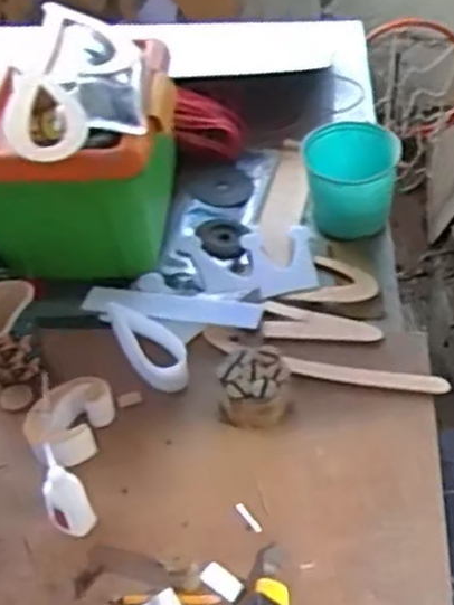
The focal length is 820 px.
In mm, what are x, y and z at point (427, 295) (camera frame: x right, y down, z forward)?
(507, -16, 2018)

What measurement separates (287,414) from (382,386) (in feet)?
0.355

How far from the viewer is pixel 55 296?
1.007 metres

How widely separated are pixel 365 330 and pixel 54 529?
38.6 centimetres

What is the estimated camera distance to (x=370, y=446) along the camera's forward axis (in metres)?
0.803

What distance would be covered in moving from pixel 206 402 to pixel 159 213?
14.46 inches

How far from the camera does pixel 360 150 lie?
1018 millimetres

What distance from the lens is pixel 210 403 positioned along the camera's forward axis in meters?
0.865

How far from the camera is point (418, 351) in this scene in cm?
88.1

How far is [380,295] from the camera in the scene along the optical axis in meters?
0.968

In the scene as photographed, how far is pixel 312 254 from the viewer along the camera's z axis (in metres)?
1.040

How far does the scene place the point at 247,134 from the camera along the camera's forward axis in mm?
1219

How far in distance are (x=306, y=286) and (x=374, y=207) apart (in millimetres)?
130

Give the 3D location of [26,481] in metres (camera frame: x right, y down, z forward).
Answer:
(-0.190, 0.173, 0.815)

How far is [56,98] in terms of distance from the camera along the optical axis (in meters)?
0.943

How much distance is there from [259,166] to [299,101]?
0.153 metres

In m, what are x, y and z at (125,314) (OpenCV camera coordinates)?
(-0.112, 0.015, 0.950)

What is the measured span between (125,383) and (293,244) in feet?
0.937
